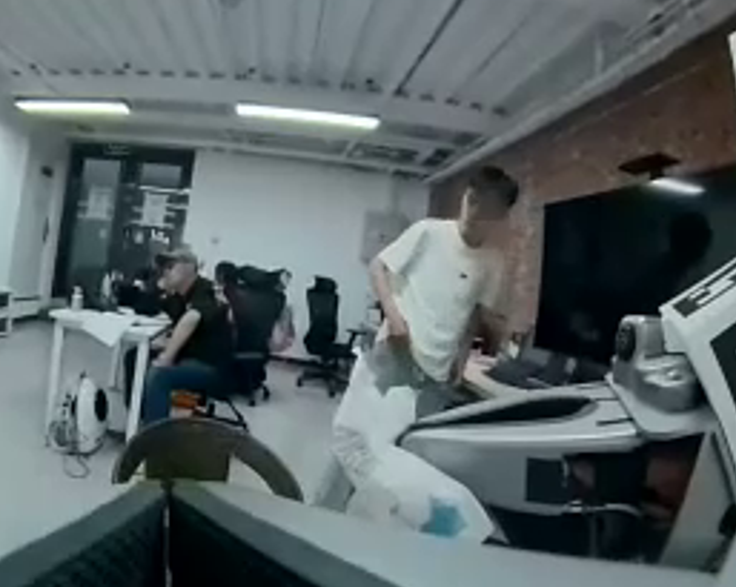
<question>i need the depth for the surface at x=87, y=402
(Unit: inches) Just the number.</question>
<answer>73.4</answer>
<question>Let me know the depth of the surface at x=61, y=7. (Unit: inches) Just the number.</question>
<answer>85.1</answer>
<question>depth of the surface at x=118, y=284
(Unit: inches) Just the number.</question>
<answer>102.8</answer>
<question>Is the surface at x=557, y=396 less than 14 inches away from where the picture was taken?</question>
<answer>yes</answer>
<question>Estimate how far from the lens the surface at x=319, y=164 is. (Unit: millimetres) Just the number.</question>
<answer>4883</answer>
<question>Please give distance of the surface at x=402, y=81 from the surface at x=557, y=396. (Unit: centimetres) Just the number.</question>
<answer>395.6</answer>
